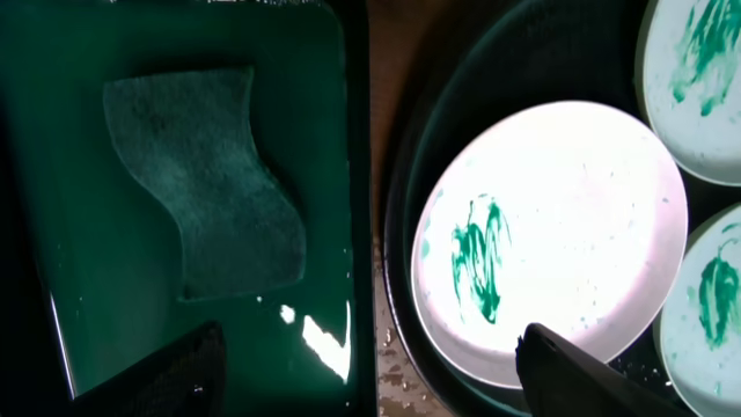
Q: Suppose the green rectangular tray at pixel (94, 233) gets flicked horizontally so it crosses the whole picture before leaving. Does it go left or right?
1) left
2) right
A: 2
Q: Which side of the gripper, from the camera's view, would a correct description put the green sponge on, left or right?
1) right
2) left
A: 2
